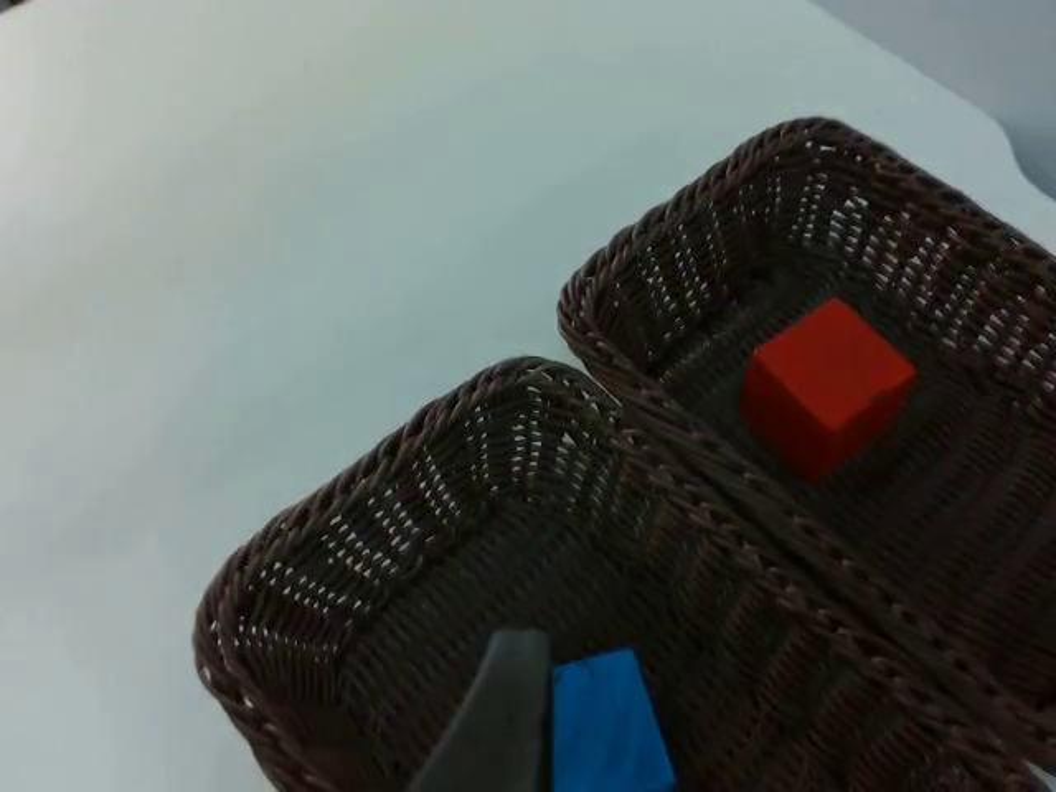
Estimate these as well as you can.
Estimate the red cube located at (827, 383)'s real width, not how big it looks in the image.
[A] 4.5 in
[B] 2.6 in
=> [B] 2.6 in
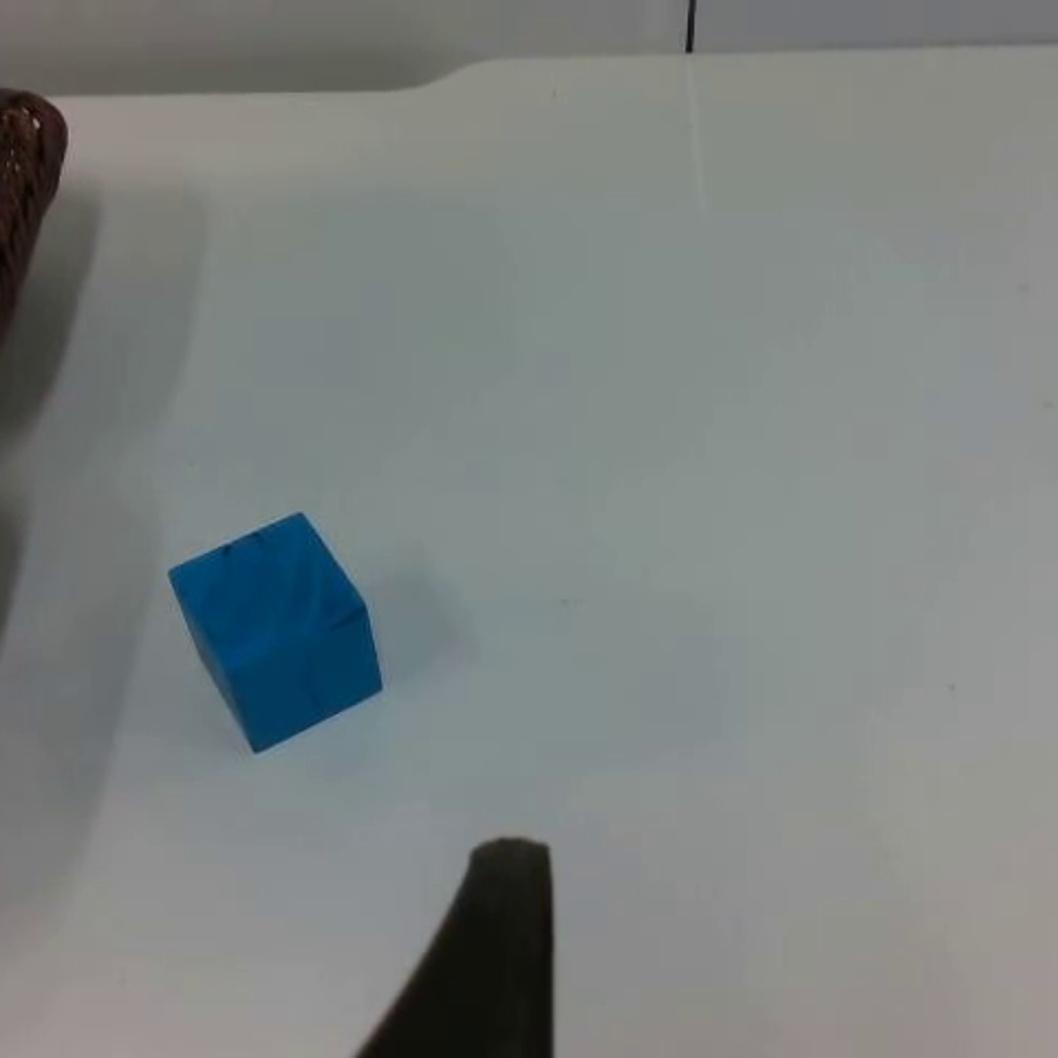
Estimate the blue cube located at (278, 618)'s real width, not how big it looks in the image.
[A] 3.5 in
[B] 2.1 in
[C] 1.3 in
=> [B] 2.1 in
